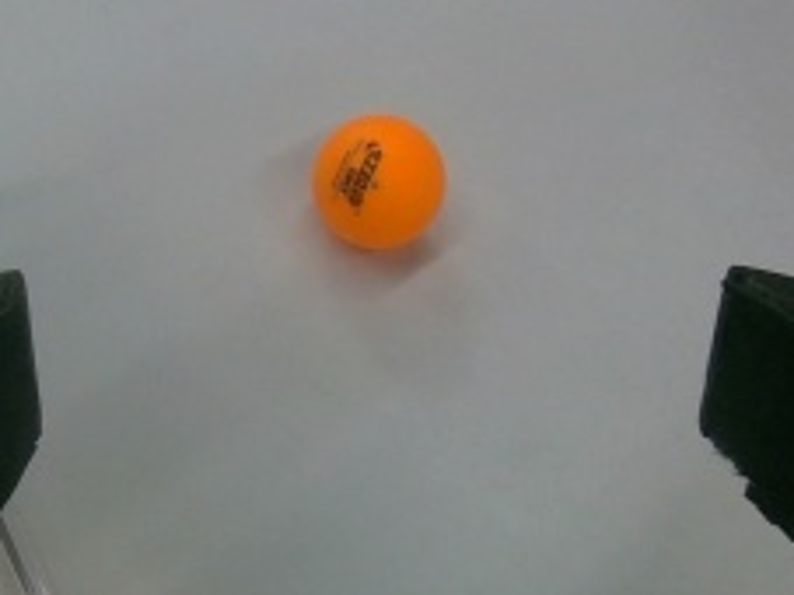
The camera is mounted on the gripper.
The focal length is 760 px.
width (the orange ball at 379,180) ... 3.7 cm
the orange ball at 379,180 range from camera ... 21.1 cm
